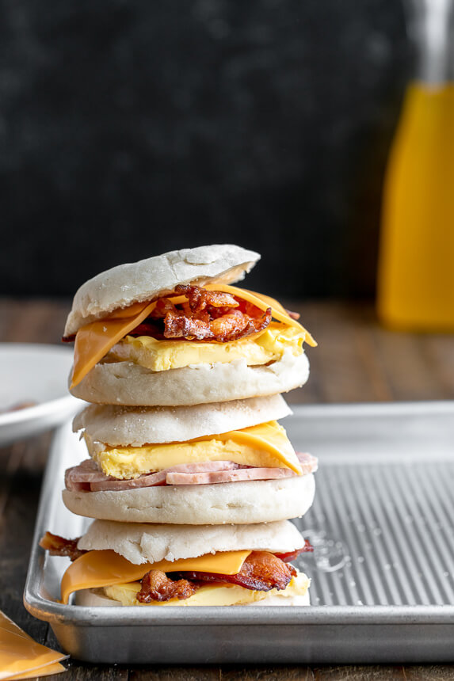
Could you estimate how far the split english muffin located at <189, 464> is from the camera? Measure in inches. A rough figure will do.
19 in
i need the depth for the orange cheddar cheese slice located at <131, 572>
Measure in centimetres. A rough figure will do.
49 cm
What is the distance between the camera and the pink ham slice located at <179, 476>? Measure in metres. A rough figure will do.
0.48 m
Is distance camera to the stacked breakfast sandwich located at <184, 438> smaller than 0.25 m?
no
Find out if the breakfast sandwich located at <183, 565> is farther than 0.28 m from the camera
yes
